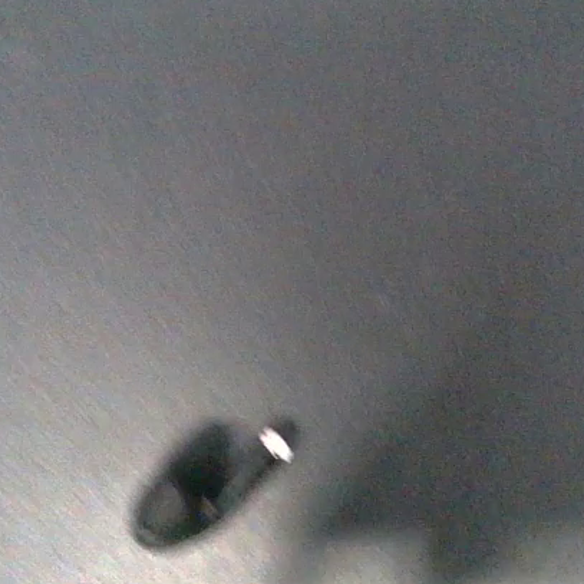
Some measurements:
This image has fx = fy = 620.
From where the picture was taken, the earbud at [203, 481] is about 5 in away.
